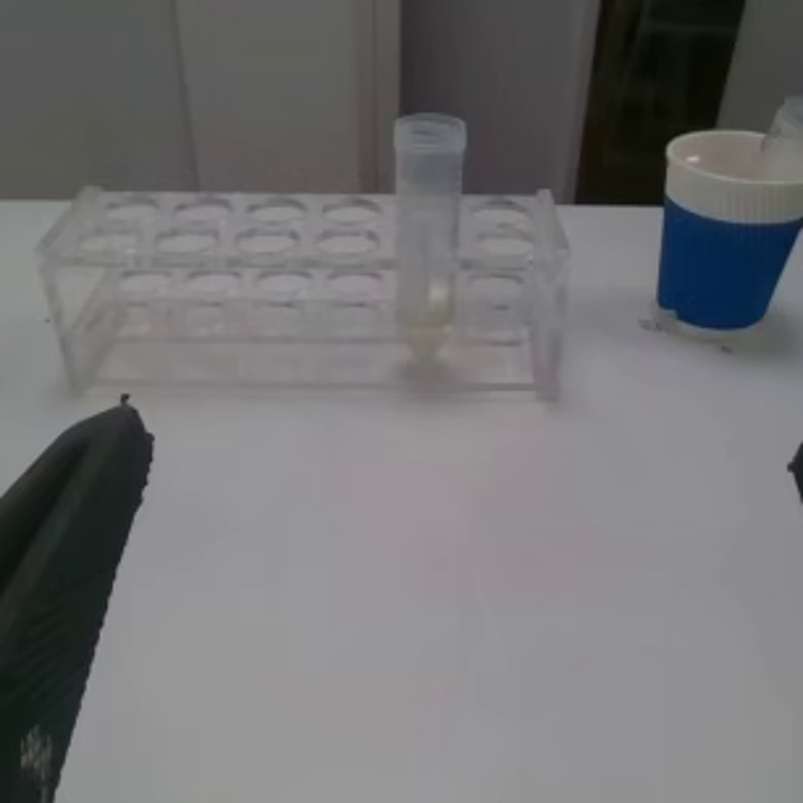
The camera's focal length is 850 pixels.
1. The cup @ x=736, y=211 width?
Something like 6.3 cm.
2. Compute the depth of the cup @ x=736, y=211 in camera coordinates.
The depth is 40.5 cm.
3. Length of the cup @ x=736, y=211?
It measures roughly 10.5 cm.
